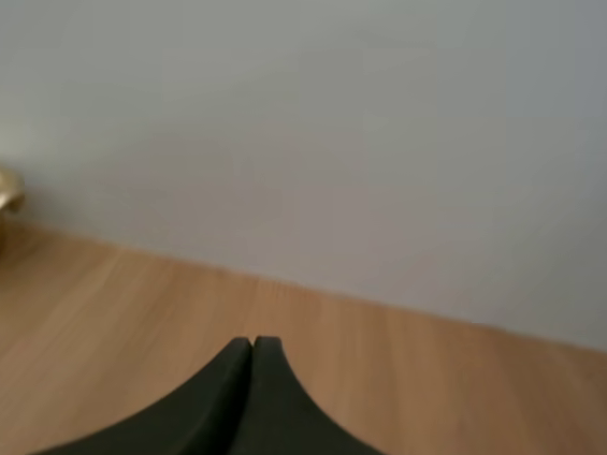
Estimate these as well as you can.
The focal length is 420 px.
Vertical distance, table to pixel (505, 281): 7 centimeters
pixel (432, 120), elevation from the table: 23 centimeters
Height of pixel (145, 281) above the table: 0 centimeters
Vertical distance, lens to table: 30 centimeters
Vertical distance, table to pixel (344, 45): 28 centimeters
